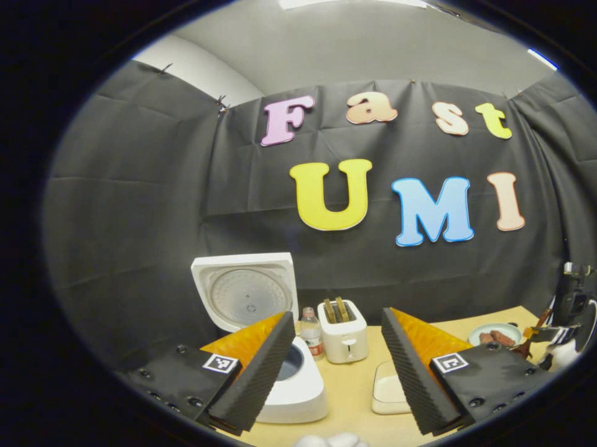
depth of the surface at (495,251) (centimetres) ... 53.4
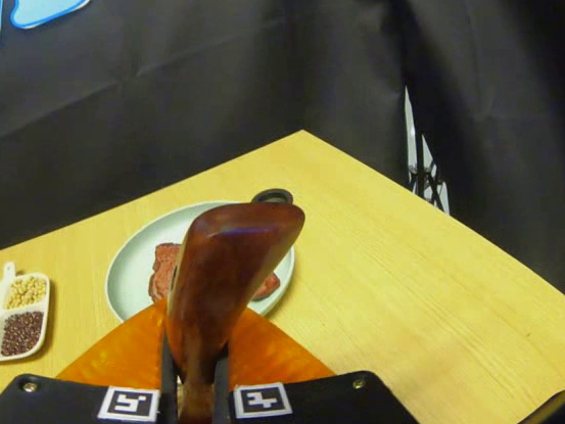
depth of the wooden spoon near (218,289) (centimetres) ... 8.1
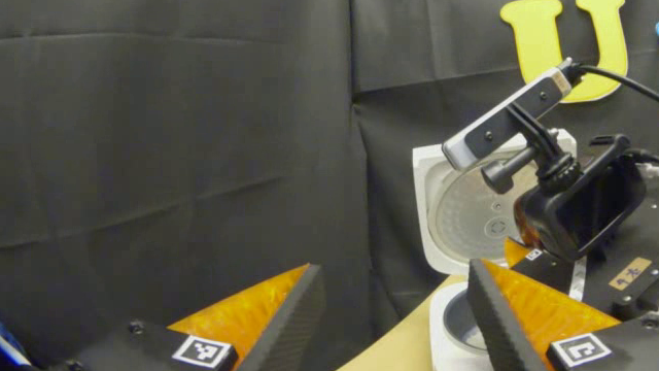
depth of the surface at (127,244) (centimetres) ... 60.5
